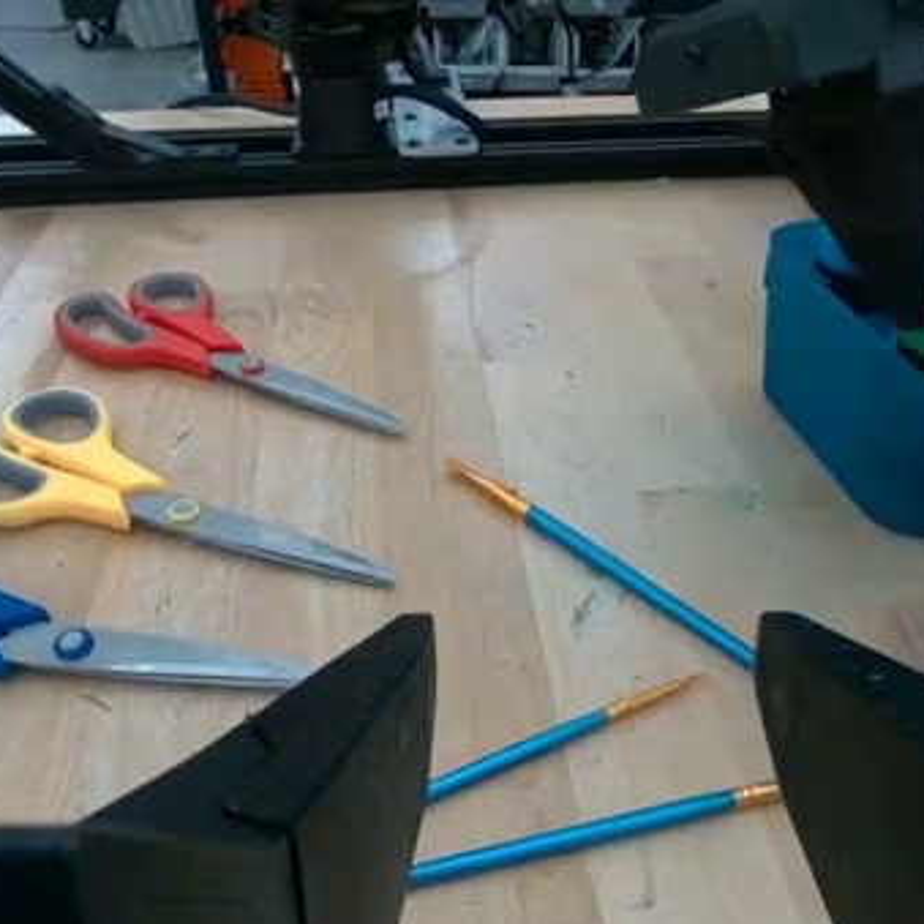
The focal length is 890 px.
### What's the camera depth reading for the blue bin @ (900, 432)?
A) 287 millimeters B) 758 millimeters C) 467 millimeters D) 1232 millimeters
A)

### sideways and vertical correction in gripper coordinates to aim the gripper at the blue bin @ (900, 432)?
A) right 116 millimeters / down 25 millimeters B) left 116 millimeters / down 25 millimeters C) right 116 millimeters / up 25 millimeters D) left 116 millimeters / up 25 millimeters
A)

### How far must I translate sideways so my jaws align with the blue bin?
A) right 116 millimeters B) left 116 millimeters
A)

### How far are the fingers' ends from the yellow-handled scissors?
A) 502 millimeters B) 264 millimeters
B)

